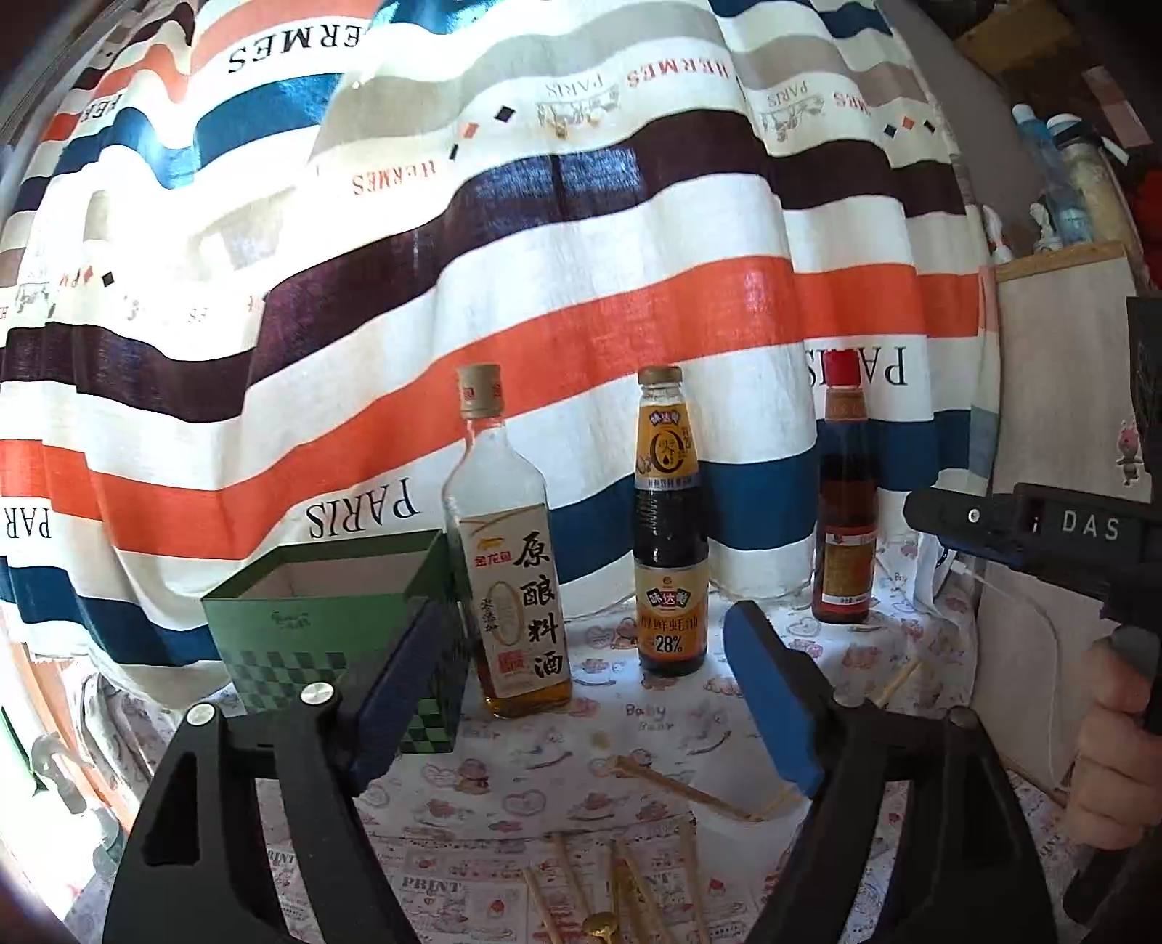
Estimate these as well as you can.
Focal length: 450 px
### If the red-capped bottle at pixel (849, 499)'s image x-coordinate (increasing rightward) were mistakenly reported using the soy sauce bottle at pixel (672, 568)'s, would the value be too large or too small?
Too small

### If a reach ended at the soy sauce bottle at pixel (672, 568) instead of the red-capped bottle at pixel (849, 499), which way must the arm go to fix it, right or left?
Right

